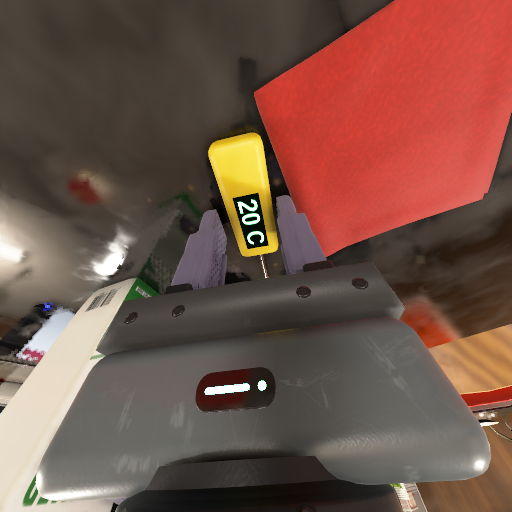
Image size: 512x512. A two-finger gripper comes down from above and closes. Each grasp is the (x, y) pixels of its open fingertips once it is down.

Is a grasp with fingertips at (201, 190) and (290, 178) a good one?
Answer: Yes

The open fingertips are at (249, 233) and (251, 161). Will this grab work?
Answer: No

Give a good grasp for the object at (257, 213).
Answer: [[215, 209], [286, 194]]

